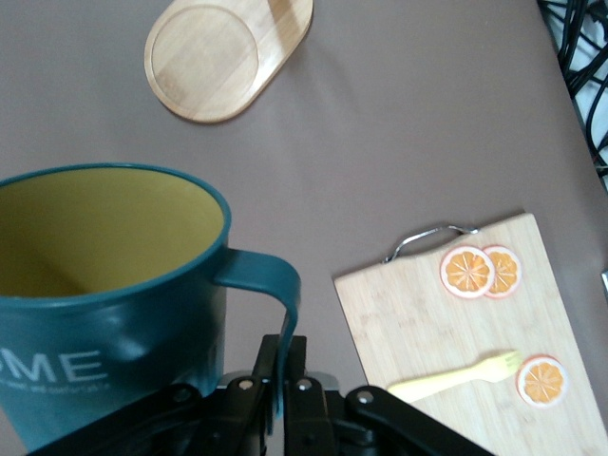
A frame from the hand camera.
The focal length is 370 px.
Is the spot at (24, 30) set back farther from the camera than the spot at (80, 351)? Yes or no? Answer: yes
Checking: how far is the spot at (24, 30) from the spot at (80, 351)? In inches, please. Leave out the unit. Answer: 19.6
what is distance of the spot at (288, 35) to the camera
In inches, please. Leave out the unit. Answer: 16.1
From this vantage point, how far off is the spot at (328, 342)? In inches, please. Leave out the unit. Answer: 17.0
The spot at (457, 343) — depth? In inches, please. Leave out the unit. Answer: 16.4
